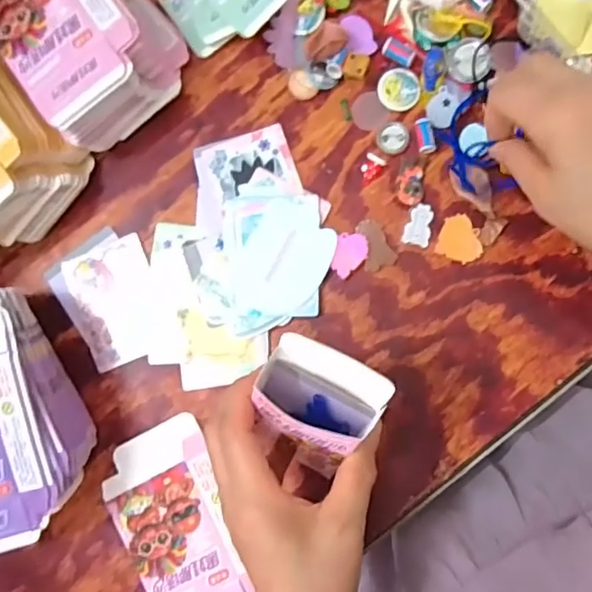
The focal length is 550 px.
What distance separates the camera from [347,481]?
30.6 centimetres

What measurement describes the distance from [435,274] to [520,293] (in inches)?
2.39

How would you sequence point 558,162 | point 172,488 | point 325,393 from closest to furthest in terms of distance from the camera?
point 558,162 < point 325,393 < point 172,488

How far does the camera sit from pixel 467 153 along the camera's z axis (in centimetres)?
38.3

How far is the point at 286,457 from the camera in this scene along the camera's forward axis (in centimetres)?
36.6

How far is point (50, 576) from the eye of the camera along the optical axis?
0.426m

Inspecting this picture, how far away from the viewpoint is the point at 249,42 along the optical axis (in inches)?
16.67

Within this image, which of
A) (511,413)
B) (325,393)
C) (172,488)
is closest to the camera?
(325,393)

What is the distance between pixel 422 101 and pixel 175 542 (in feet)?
1.187

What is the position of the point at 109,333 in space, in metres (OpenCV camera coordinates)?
(-0.135, 0.028, 0.432)

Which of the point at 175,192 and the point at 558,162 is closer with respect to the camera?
the point at 558,162

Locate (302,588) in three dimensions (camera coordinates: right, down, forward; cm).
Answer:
(0.5, 14.8, 28.4)

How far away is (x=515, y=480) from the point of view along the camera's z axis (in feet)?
1.179

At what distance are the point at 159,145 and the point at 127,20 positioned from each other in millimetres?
86

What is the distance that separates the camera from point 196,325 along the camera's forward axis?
0.416 meters

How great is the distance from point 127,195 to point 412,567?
1.114ft

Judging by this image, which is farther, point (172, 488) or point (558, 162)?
point (172, 488)

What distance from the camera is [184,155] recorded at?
0.430 m

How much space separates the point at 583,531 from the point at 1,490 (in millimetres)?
347

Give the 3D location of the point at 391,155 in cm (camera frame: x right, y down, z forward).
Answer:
(7.1, -10.2, 39.8)

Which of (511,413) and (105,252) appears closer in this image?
(511,413)

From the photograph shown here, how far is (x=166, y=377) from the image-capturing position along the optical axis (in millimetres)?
419

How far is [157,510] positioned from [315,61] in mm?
341
